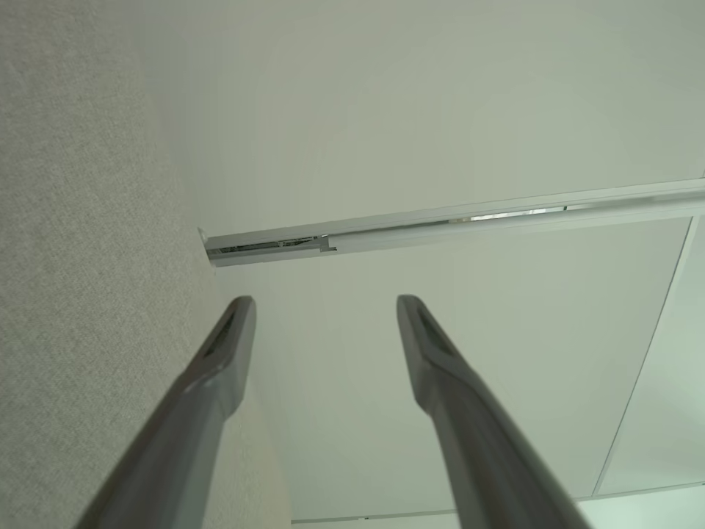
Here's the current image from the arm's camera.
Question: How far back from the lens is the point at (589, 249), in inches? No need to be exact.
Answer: 31 inches.

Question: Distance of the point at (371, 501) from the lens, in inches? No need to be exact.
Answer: 47 inches.

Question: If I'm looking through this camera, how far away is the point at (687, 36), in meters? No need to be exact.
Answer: 0.62 meters.

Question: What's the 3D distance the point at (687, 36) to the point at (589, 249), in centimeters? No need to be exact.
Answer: 40 centimeters.

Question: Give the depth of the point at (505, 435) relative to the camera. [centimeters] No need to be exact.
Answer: 6 centimeters.

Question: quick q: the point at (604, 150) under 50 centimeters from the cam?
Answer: No.

